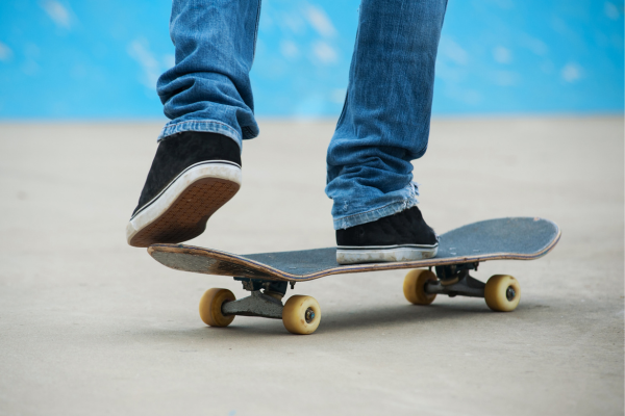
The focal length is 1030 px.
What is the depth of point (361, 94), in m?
1.76
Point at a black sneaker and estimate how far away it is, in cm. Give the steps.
Location: (184, 187)
Edges: (136, 245), (227, 137)
Size in the image = √((227 − 136)² + (245 − 137)²) = 141 px
Real size ≈ 21.6 cm
Distance from the camera = focal length × real size / size in the image = 1030 × 21.6 / 141 = 157.8 cm
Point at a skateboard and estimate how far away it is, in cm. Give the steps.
Location: (323, 264)
Edges: (154, 258), (554, 245)
Size in the image = √((554 − 154)² + (258 − 245)²) = 400 px
Real size ≈ 72.2 cm
Distance from the camera = focal length × real size / size in the image = 1030 × 72.2 / 400 = 185.9 cm
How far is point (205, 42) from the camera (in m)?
1.61
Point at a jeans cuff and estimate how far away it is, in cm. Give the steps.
Location: (375, 213)
Edges: (334, 226), (418, 201)
Size in the image = √((418 − 334)² + (226 − 201)²) = 88 px
Real size ≈ 14.8 cm
Distance from the camera = focal length × real size / size in the image = 1030 × 14.8 / 88 = 173.2 cm
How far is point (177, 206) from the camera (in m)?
1.56
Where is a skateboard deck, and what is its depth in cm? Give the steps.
Location: (326, 258)
Edges: (154, 258), (557, 239)
Size in the image = √((557 − 154)² + (258 − 239)²) = 403 px
Real size ≈ 74.1 cm
Distance from the camera = focal length × real size / size in the image = 1030 × 74.1 / 403 = 189.4 cm
